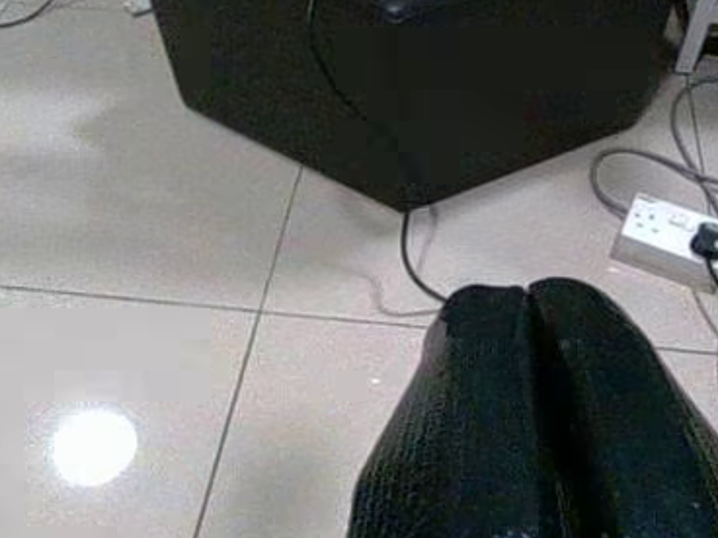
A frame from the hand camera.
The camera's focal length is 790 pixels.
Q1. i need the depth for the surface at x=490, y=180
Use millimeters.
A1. around 1054 mm

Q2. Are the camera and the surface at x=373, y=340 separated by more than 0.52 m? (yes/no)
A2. yes

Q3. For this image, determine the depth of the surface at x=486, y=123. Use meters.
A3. around 0.962 m

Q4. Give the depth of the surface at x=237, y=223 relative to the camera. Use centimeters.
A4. around 104.9 cm

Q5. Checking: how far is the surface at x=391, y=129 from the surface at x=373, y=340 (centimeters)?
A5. around 24.6 cm

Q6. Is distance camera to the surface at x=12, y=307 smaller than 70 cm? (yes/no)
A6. no

